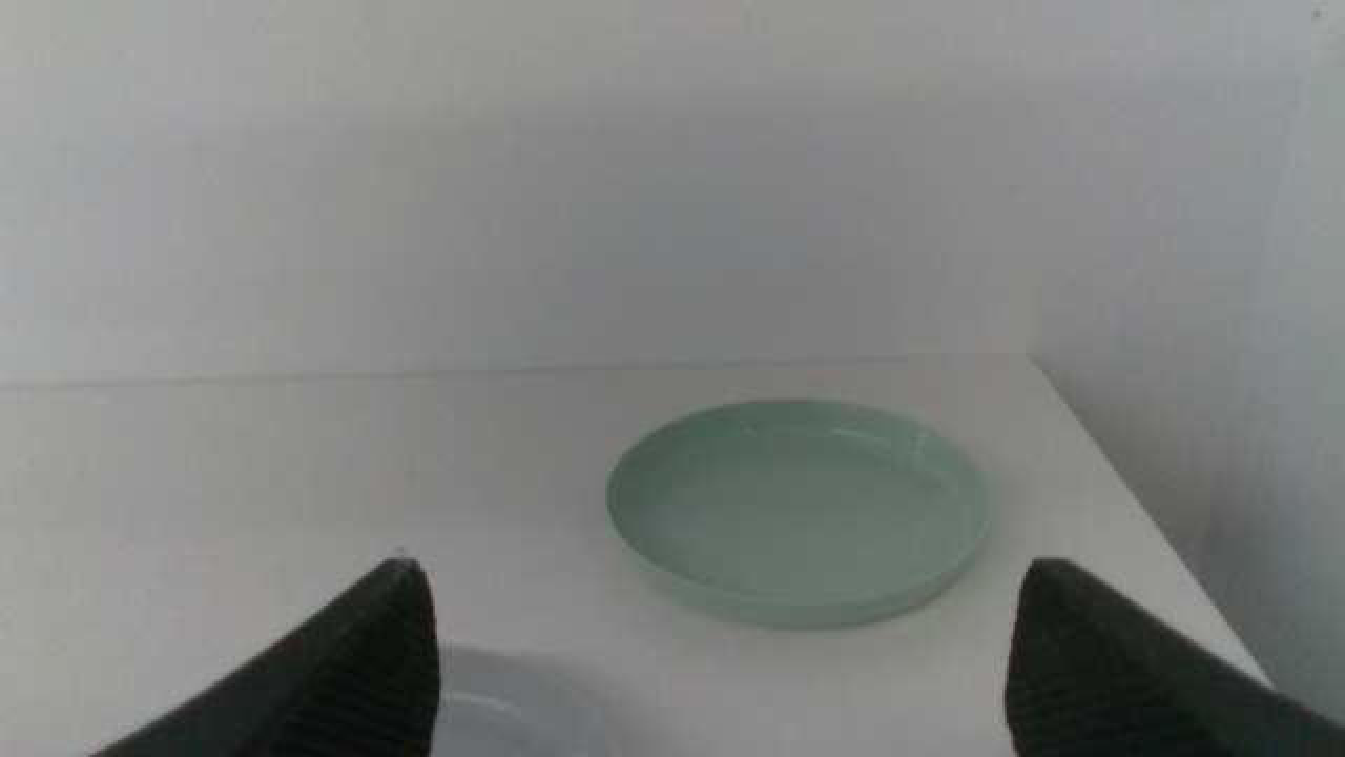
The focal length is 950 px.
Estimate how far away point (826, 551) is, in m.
0.455
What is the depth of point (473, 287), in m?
0.632
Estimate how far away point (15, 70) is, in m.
0.577
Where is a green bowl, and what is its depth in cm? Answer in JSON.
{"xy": [799, 505], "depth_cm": 49.4}
